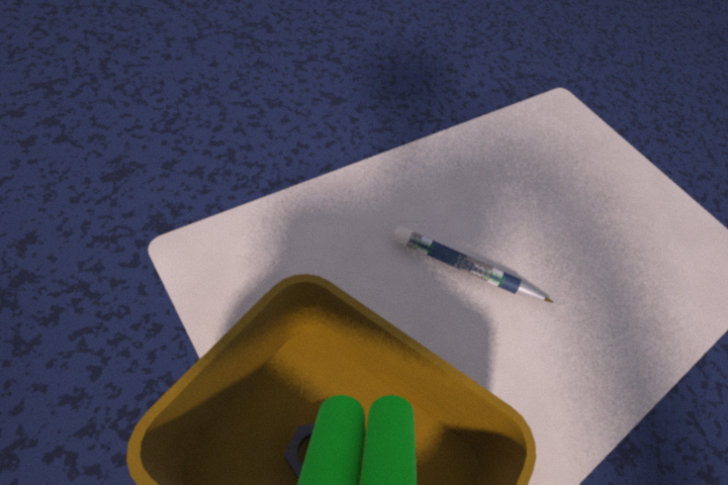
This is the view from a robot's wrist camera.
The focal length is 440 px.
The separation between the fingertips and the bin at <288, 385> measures 5.2 inches.
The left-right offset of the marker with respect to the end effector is 2.2 inches right.
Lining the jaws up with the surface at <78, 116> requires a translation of 9.1 inches left and 3.7 inches up.
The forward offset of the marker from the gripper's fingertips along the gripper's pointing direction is 7.1 inches.
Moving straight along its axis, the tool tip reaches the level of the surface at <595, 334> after 6.5 inches.
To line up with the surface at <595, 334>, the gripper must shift right.
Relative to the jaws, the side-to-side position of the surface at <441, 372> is 1.1 inches right.
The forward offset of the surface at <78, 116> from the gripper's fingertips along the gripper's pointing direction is 9.2 inches.
